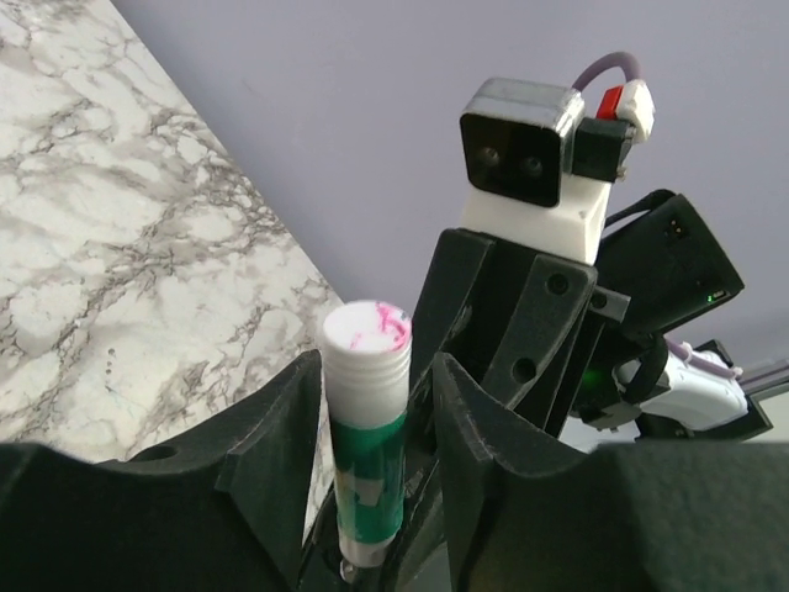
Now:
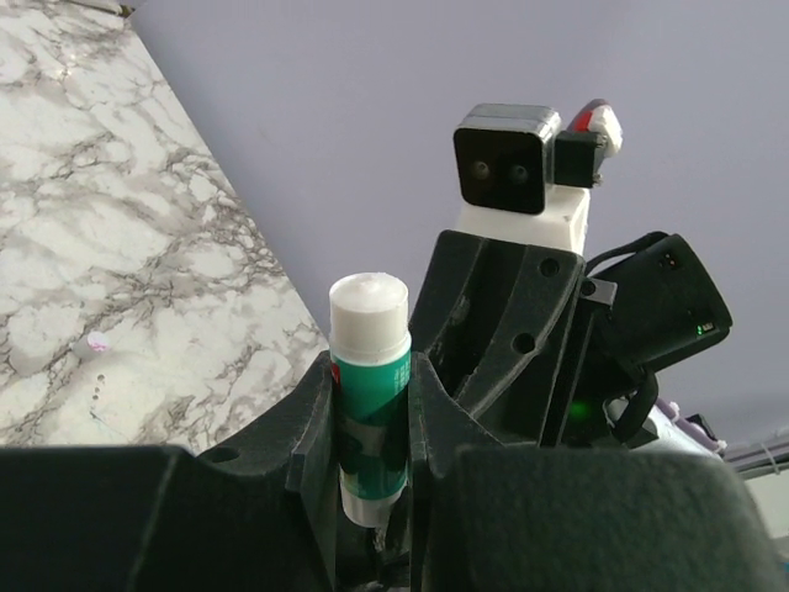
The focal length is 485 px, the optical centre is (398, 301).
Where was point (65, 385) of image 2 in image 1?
[77, 362]
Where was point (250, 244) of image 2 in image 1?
[248, 204]
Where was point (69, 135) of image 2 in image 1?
[44, 105]
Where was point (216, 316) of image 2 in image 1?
[221, 280]
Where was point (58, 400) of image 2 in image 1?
[71, 377]
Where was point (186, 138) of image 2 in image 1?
[168, 98]
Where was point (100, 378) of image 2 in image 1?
[110, 351]
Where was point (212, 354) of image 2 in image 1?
[221, 318]
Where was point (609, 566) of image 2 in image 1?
on the gripper
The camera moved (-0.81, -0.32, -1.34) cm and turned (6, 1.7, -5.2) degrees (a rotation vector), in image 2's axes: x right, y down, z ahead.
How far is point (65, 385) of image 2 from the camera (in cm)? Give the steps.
In image 1: (77, 362)
Lens distortion: small
Without the rotation = (77, 362) rotated by (-6, -1.7, 5.2) degrees = (44, 385)
Shift in x = 44 - 65 = -21 px
Pixels from centre = 44 - 398 = -354 px
Depth = (focal length × move right - pixels from centre × move ahead) / shift = (485 × (-0.81) - (-354) × (-1.34)) / (-21) = (-392.85 - 474.36) / (-21) = -867.21 / (-21) = 41.3 cm
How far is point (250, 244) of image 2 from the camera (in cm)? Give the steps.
In image 1: (248, 204)
Lens distortion: small
Without the rotation = (248, 204) rotated by (-6, -1.7, 5.2) degrees = (242, 242)
Shift in x = 242 - 250 = -8 px, too small to triangulate
Estimated depth ≈ 73.1 cm
